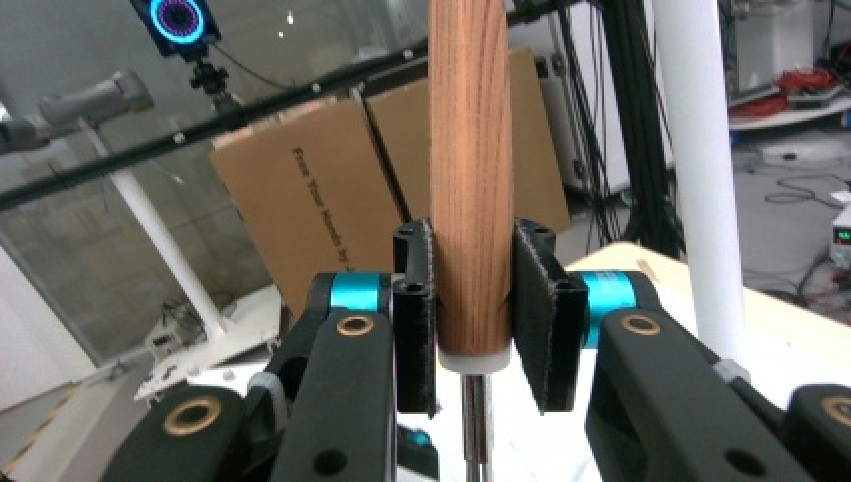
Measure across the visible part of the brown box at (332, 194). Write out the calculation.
True size ≈ 61.2 cm
Endpoints: (252, 235), (381, 171)
Size in pixels = √((381 - 252)² + (235 - 171)²) = 144 px
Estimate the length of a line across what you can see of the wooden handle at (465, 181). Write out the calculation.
True size ≈ 1.7 cm
Endpoints: (430, 181), (510, 181)
Size in pixels = 510 - 430 = 80 px
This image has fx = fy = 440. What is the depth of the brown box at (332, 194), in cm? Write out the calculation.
Distance = focal length × true size / size in pixels = 440 × 61.2 / 144 = 187.0 cm
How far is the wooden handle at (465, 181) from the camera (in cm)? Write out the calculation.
Distance = focal length × true size / size in pixels = 440 × 1.7 / 80 = 9.3 cm
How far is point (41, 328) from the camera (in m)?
2.399
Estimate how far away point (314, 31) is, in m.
2.478
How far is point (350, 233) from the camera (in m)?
1.933
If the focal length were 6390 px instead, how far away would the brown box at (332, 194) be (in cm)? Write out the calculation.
Distance = focal length × true size / size in pixels = 6390 × 61.2 / 144 = 2715.8 cm
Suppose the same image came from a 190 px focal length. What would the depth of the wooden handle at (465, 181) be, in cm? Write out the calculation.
Distance = focal length × true size / size in pixels = 190 × 1.7 / 80 = 4.0 cm
